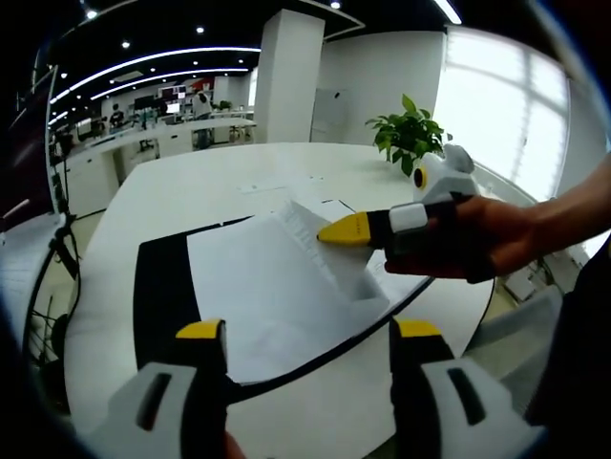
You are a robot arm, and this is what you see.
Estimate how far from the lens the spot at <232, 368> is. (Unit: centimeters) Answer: 17 centimeters
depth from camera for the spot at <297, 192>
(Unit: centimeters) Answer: 55 centimeters
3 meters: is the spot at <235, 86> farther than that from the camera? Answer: yes
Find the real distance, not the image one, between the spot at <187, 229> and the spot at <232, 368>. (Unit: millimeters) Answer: 294 millimeters
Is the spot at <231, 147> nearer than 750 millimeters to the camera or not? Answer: no
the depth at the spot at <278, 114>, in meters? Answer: 2.51 meters
